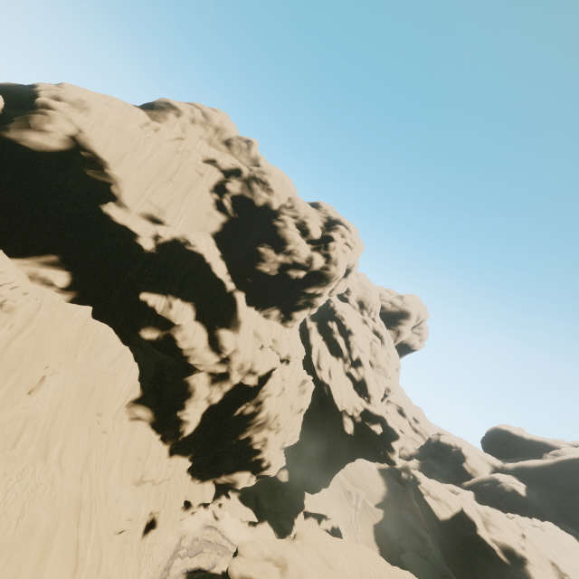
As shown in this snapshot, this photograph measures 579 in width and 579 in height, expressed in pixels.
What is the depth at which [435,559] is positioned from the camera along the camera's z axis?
5319 cm

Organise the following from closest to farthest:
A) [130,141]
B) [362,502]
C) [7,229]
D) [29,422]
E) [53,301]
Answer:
[29,422], [53,301], [7,229], [130,141], [362,502]

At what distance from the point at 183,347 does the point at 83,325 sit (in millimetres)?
8350

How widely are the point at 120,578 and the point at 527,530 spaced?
182 feet

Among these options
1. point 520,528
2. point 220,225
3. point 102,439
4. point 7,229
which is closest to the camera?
point 102,439

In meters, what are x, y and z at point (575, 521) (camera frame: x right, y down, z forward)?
(56.90, 46.11, 57.53)

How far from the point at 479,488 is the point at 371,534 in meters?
28.0

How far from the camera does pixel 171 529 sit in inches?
1005

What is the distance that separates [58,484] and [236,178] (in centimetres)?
3313

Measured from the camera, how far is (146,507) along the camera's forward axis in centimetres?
2075

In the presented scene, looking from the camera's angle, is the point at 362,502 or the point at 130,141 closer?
the point at 130,141

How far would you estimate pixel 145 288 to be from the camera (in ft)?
90.3

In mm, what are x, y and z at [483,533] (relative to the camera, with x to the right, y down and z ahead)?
(27986, 35161, 41750)

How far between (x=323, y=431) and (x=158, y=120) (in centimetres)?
4936

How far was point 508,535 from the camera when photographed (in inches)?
1649

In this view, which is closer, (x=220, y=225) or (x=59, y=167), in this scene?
(x=59, y=167)

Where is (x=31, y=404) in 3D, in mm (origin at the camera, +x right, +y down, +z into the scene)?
(-12902, 5762, 14461)

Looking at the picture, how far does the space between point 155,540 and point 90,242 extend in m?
25.9

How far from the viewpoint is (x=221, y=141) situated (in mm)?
39594

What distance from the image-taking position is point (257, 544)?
2464 centimetres

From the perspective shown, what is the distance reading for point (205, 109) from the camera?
3797cm

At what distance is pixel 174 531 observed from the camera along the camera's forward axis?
25.8 m

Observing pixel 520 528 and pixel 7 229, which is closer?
pixel 7 229
